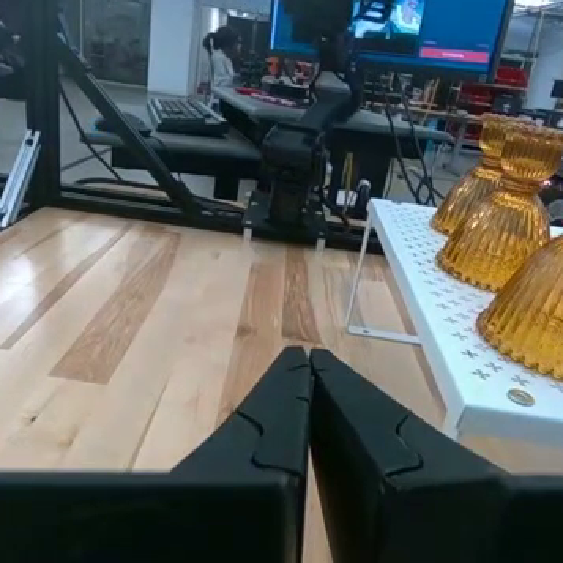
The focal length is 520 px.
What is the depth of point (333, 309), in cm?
56.5
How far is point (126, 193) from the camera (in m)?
0.808
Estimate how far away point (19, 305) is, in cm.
47.8
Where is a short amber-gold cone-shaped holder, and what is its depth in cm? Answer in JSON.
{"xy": [502, 232], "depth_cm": 29.9}
